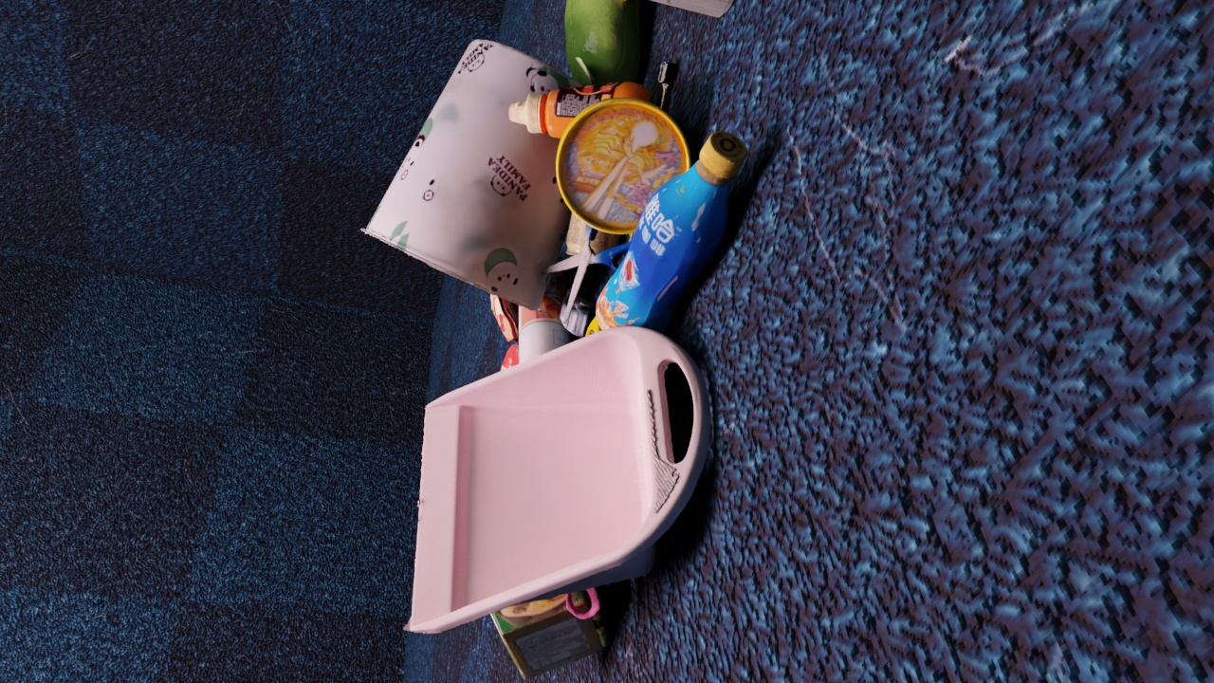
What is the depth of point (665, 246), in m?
0.656
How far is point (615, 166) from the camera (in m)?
0.750
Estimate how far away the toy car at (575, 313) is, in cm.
106.1
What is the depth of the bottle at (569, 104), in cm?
89.8
